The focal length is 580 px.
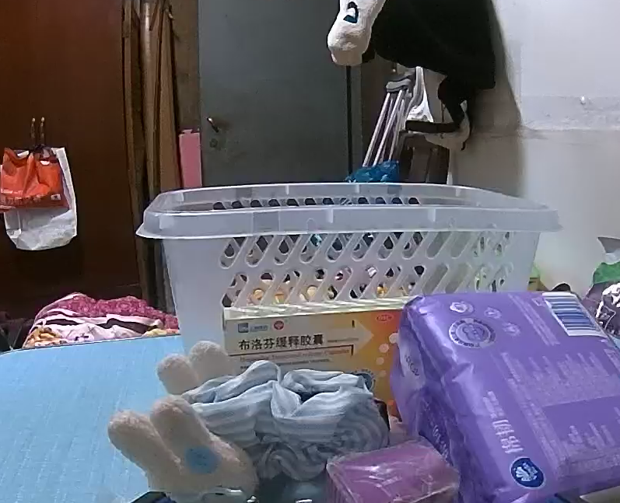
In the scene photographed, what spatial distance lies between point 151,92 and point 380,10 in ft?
5.22

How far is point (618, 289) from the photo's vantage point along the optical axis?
96.4 cm

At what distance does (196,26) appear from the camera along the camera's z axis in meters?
2.65

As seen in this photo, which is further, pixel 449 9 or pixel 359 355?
pixel 449 9

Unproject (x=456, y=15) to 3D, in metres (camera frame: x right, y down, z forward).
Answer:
(0.368, -0.643, 1.430)

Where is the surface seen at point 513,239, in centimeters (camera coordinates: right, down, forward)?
(13.6, -1.1, 37.7)

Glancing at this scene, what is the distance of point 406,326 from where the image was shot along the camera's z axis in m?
0.26

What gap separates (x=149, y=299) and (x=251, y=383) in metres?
2.39

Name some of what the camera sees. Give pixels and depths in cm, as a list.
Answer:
- striped blue-and-white cloth (293, 417): 23.3 cm
- purple tissue pack (537, 421): 19.4 cm
- yellow-and-white medicine box (313, 340): 34.6 cm
- cream knitted glove (180, 437): 22.1 cm
- blue worktop (48, 390): 40.0 cm
- white lattice basket (352, 250): 35.5 cm

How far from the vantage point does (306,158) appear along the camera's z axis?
9.374 ft

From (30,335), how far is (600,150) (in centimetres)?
132.9

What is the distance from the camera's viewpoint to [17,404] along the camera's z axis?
376 mm

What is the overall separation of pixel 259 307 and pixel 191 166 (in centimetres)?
251.2

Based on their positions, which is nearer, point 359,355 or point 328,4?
point 359,355

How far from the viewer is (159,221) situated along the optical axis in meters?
0.34

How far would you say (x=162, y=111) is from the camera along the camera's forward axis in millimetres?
2684

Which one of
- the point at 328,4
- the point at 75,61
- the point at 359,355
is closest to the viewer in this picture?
the point at 359,355

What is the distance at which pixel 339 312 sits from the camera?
1.141 ft
